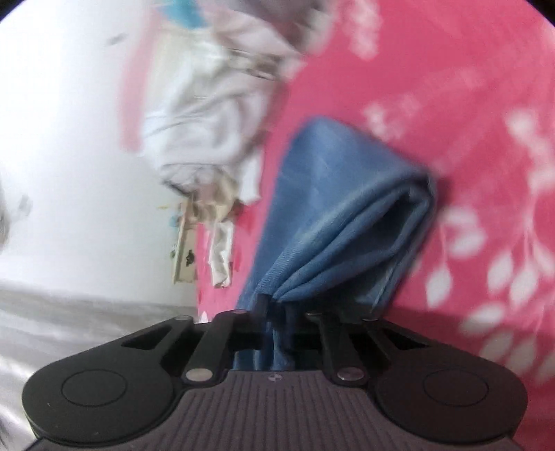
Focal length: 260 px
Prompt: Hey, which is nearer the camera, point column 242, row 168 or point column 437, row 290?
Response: point column 437, row 290

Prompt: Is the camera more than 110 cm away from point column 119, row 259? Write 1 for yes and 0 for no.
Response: 1

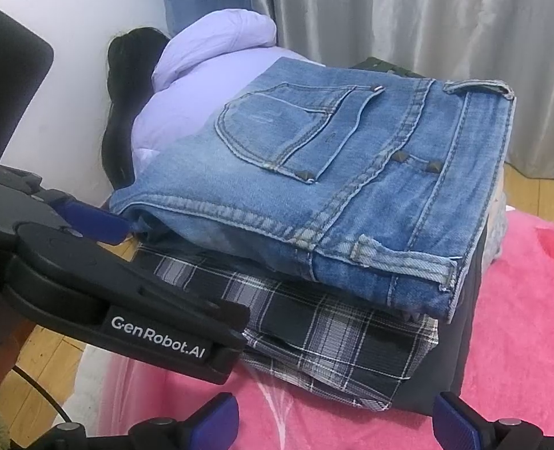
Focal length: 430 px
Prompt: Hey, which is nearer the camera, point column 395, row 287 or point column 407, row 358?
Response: point column 395, row 287

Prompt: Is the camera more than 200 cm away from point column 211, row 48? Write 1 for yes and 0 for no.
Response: 0

